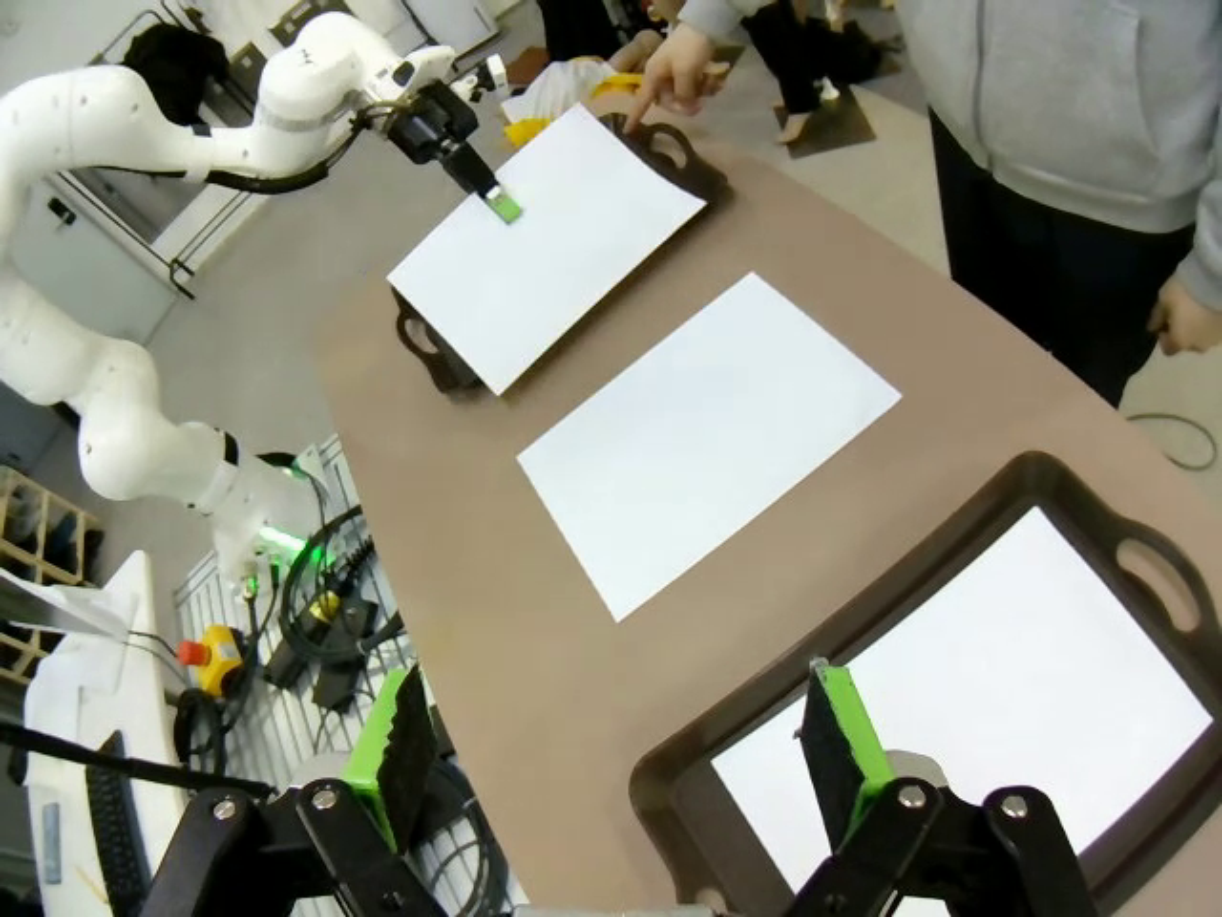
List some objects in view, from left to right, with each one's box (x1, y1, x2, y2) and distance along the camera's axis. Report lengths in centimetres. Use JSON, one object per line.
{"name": "wooden rack", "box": [0, 466, 101, 686], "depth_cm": 255.5}
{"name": "black keyboard", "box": [86, 732, 151, 917], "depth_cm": 74.3}
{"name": "yellow object", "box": [179, 625, 242, 697], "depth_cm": 85.5}
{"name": "yellow object", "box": [307, 590, 342, 623], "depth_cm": 85.1}
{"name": "white paper sheet", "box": [390, 107, 705, 394], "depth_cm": 71.8}
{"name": "dark brown tray", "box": [391, 113, 731, 394], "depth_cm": 80.2}
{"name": "white paper sheet", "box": [519, 275, 899, 621], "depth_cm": 58.8}
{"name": "dark brown tray", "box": [630, 453, 1222, 917], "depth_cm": 45.5}
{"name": "white paper sheet", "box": [714, 510, 1211, 890], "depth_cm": 39.2}

